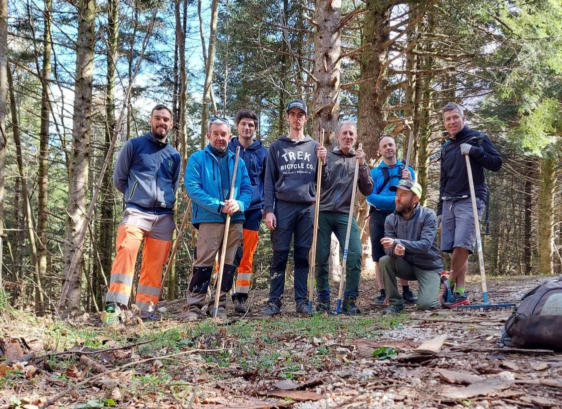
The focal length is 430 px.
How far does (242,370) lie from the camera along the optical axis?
2.98 m

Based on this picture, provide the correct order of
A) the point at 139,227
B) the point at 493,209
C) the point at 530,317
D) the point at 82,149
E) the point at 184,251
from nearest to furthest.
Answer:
the point at 530,317, the point at 139,227, the point at 82,149, the point at 184,251, the point at 493,209

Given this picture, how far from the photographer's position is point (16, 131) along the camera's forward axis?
34.7 feet

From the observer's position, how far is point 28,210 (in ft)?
37.5

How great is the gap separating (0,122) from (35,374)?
138 inches

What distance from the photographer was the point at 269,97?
17.3 metres

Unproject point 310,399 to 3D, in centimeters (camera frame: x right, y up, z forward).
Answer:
(16, -107, 235)

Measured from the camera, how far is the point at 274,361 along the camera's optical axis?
309cm

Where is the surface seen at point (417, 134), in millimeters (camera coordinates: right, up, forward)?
(3867, 1983, 12133)

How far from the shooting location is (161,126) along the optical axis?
18.1 feet

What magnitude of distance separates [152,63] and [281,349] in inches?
588

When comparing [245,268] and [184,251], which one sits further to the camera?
[184,251]

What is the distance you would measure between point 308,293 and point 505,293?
3.06 m

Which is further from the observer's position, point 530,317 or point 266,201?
point 266,201

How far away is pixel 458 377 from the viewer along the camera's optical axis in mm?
2430

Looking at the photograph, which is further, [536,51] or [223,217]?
[536,51]

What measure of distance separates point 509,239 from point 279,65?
17.3 metres

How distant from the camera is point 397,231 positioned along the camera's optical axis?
215 inches

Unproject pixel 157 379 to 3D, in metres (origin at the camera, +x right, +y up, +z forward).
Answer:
(-0.78, -1.10, 2.70)

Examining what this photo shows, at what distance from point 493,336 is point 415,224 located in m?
2.07

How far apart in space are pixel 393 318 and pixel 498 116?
10.3 m

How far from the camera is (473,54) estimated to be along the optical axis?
845 cm

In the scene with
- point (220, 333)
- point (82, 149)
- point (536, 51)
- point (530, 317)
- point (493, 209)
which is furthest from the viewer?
point (493, 209)
